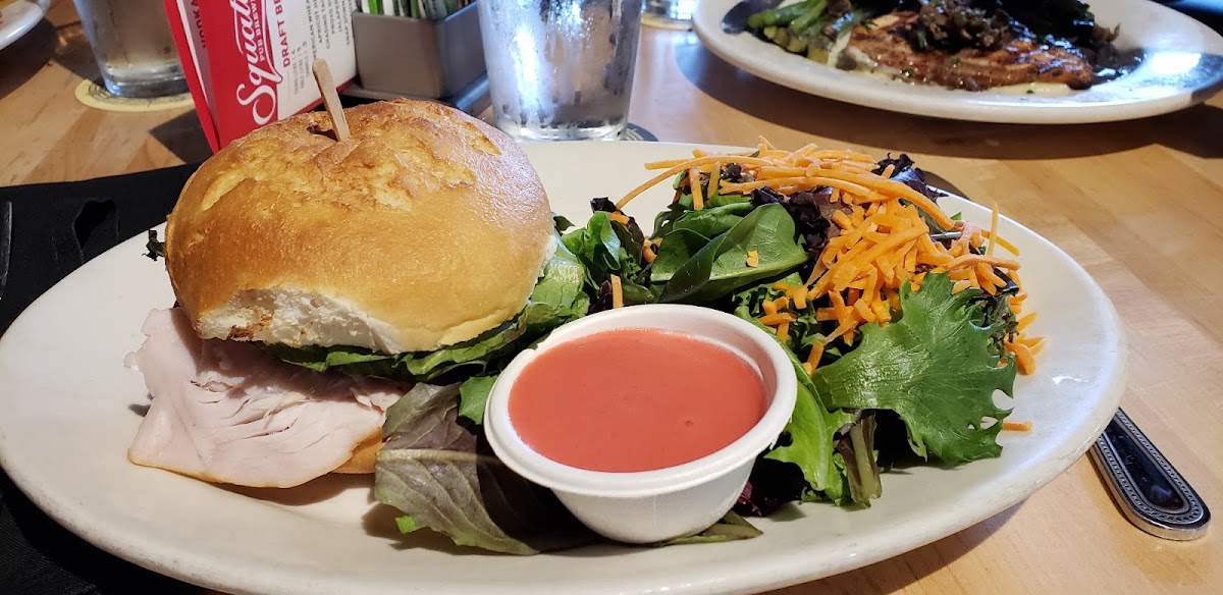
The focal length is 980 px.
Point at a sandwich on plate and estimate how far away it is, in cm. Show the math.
Position in the image: (340, 287)
Opposite edges: (130, 445), (527, 163)
Span in the image = sqrt((527 - 130)^2 + (445 - 163)^2) = 487 px
True span: about 12.9 cm
Depth = focal length * true span / span in the image = 980 * 12.9 / 487 = 26.0 cm
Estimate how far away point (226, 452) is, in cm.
25.3
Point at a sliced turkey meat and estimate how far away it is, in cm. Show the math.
Position in the image: (247, 411)
Opposite edges: (127, 362), (379, 430)
Span in the image = sqrt((379 - 127)^2 + (430 - 362)^2) = 261 px
True span: about 7.0 cm
Depth = focal length * true span / span in the image = 980 * 7.0 / 261 = 26.3 cm
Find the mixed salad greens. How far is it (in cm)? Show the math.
Position in the image: (752, 279)
Opposite edges: (385, 425), (1015, 267)
Span in the image = sqrt((1015 - 385)^2 + (425 - 267)^2) = 650 px
True span: about 17.7 cm
Depth = focal length * true span / span in the image = 980 * 17.7 / 650 = 26.7 cm
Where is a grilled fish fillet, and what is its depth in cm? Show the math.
Position in the image: (965, 61)
Opposite edges: (848, 44), (1089, 73)
Span in the image = sqrt((1089 - 848)^2 + (73 - 44)^2) = 243 px
True span: about 12.5 cm
Depth = focal length * true span / span in the image = 980 * 12.5 / 243 = 50.4 cm
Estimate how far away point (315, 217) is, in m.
0.25
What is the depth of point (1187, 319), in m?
0.33
